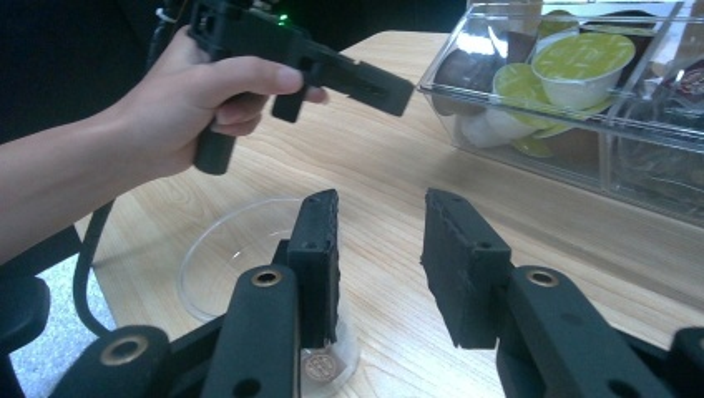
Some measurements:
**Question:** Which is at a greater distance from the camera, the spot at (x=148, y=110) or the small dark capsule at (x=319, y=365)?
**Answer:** The spot at (x=148, y=110) is the more distant one.

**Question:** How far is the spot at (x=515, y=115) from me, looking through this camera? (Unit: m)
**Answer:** It's 0.230 meters away.

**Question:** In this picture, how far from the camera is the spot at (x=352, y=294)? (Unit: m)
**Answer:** 0.238 meters or so.

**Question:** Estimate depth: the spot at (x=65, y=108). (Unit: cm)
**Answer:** Looks like 100.2 centimeters.

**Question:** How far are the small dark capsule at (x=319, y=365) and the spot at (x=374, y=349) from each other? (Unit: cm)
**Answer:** 3.9 centimeters

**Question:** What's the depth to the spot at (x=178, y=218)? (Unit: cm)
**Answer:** Its depth is about 35.3 centimeters.

